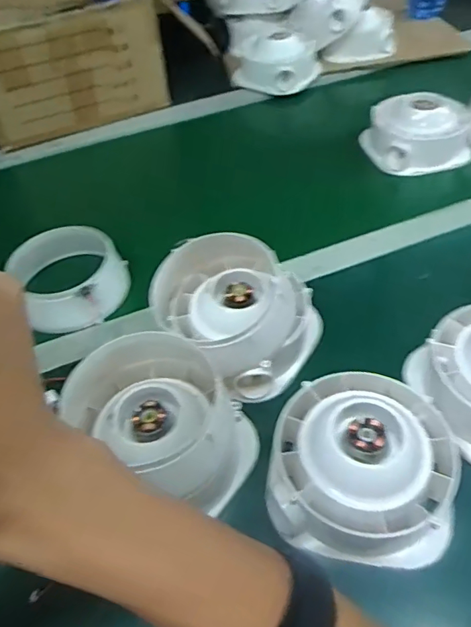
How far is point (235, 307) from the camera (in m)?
0.411
